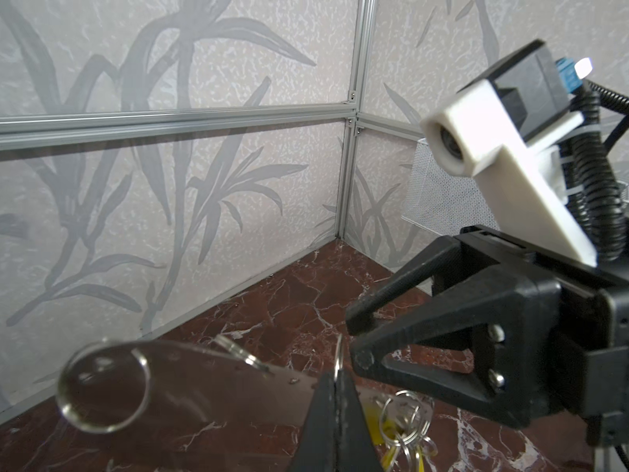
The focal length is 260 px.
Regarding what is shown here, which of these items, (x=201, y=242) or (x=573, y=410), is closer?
(x=573, y=410)

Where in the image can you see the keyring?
(407, 420)

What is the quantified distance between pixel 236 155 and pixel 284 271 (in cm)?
31.8

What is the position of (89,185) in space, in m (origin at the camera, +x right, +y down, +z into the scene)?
(-0.344, -0.073, 0.437)

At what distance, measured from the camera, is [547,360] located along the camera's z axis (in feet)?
0.337

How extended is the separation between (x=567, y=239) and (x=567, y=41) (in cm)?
55.3

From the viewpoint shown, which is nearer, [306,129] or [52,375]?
[52,375]

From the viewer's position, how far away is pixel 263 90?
0.568 m

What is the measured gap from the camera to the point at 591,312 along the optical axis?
0.293 ft

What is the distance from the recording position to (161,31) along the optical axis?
42.0cm

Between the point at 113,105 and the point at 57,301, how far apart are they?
31.1cm

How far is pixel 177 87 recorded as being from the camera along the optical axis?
18.21 inches

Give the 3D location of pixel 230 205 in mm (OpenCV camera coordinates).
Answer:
(-189, -65, 625)

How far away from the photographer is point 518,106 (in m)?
0.096

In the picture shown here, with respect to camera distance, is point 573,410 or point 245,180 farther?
point 245,180

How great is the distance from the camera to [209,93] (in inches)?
19.63

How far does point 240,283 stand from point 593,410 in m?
0.711

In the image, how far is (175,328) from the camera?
591mm
